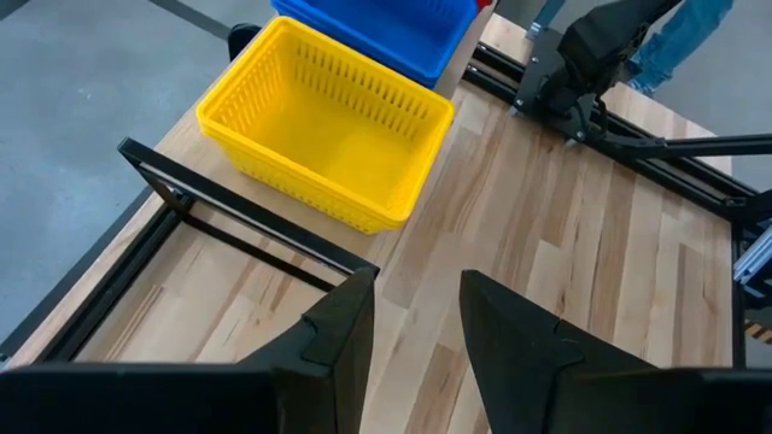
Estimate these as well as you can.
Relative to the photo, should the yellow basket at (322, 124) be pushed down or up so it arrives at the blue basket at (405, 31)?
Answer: Up.
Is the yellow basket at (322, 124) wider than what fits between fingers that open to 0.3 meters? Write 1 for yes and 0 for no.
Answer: 0
